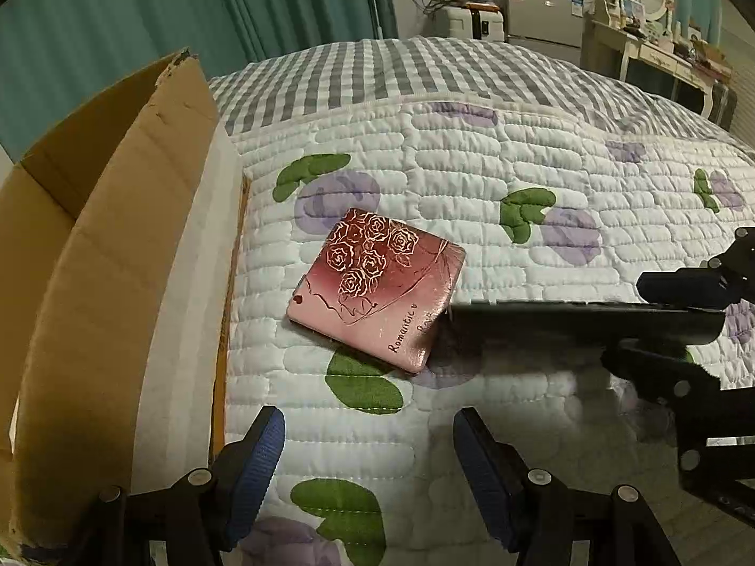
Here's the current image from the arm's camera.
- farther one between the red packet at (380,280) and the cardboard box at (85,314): red packet
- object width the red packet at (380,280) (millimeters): 61
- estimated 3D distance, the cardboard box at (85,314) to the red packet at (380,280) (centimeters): 11.3
